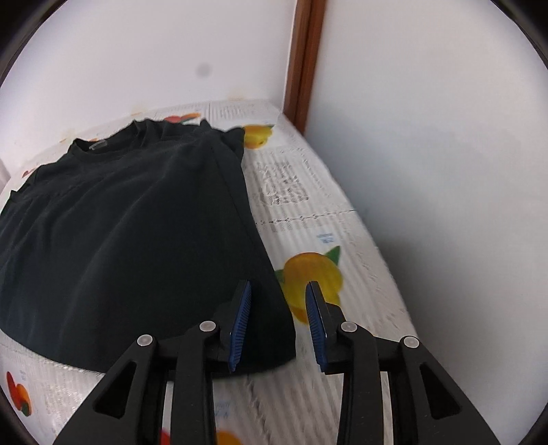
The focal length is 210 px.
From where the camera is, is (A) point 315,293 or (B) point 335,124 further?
(B) point 335,124

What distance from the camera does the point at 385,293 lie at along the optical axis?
0.166m

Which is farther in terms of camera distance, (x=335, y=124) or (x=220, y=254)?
(x=335, y=124)

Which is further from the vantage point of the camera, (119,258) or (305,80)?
(305,80)

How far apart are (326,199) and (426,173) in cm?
12.5

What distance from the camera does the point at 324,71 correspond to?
1.077ft

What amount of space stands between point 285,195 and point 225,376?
17.2cm

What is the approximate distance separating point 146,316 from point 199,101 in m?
0.455

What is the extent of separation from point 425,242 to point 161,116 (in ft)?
1.646

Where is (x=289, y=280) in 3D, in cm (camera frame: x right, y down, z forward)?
(0.6, 3.8, 16.2)

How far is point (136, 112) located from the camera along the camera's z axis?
342mm

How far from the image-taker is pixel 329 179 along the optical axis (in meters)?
0.247

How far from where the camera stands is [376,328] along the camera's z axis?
0.146 m

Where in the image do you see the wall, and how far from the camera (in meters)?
[428,153], 0.188 meters

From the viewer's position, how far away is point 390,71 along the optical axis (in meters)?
0.195

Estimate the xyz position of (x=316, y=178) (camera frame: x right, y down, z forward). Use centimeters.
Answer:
(4.0, -6.4, 24.3)

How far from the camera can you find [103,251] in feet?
0.388

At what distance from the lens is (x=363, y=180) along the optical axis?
0.310 metres
